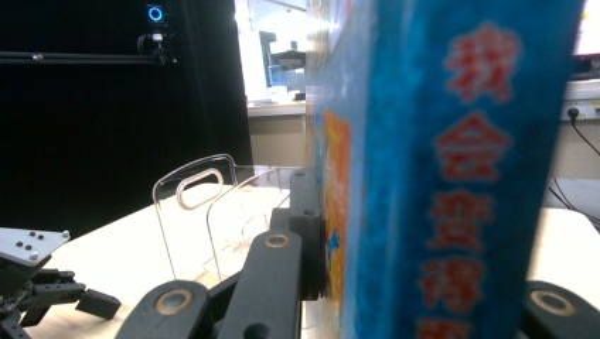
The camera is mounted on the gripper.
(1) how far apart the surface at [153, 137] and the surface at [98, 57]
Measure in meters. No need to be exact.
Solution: 0.42m.
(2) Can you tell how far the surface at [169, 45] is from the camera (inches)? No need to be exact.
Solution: 60in.
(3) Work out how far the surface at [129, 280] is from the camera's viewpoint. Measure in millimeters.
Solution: 424mm.
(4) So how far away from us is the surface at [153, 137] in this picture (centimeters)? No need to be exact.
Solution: 153cm.
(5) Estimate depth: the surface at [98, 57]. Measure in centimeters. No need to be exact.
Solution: 127cm.
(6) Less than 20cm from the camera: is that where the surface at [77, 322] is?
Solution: No.
